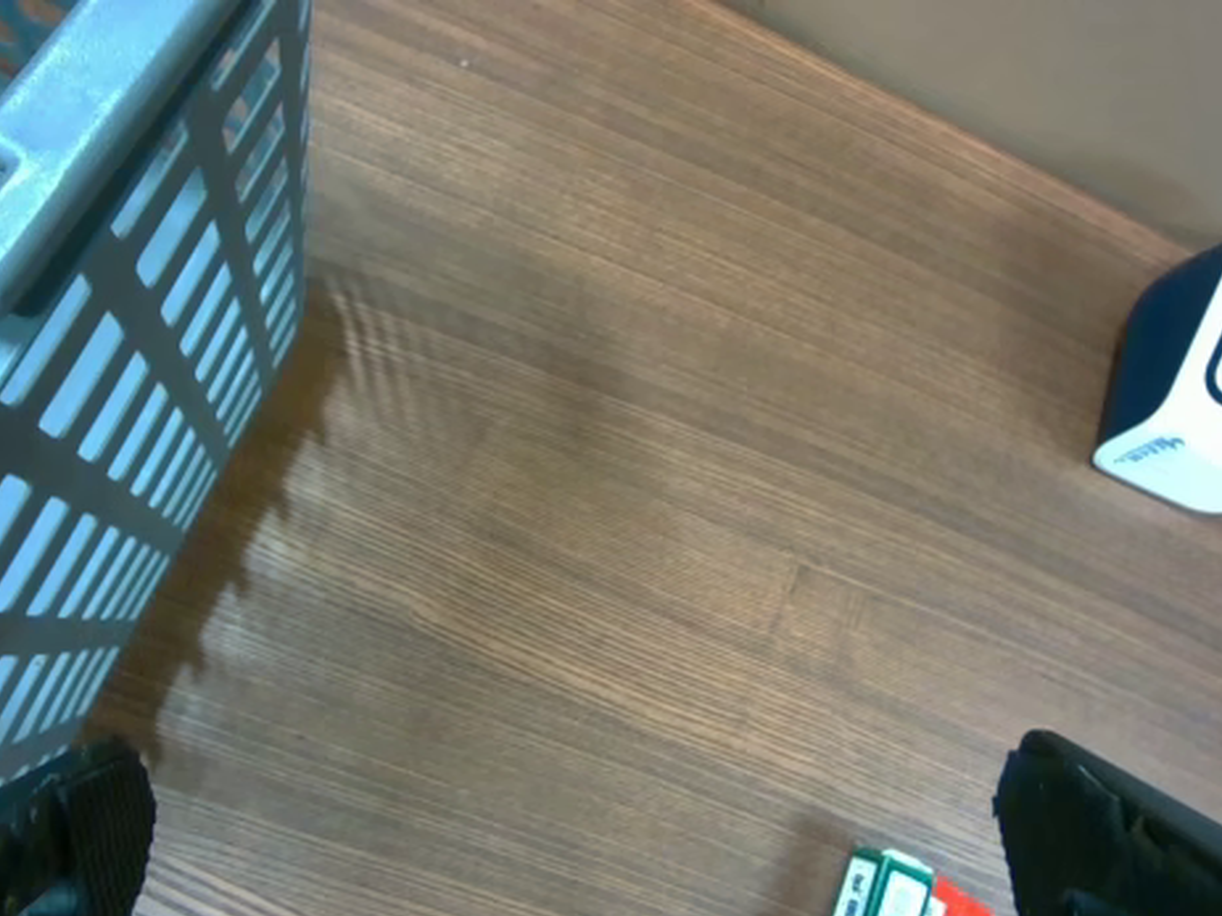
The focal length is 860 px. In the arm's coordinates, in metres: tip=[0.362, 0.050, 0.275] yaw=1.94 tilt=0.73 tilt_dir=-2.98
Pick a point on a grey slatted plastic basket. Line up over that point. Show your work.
Grey slatted plastic basket: at (40, 220)
Spot straight below the gripper: (451, 718)
Offset right in the picture ≈ -0.073 m
Offset up in the picture ≈ 0.072 m
Picture right, in the arm's axes = (cos(yaw), sin(yaw)) = (cos(1.94), sin(1.94)) = (-0.361, 0.933)
Picture up, in the arm's axes = (-sin(yaw), cos(yaw)) = (-0.933, -0.361)
Move = offset right × picture right + offset up × picture up = -0.073 × (-0.361, 0.933) + 0.072 × (-0.933, -0.361) = (-0.041, -0.094) m
Goal = tip + move = (0.362, 0.050) + (-0.041, -0.094) = (0.321, -0.044) m
Distance to move = √((-0.041)² + (-0.094)²) = 0.103 m
Already lined up (within 0.02 m)? 0.103 ≥ 0.02, so no
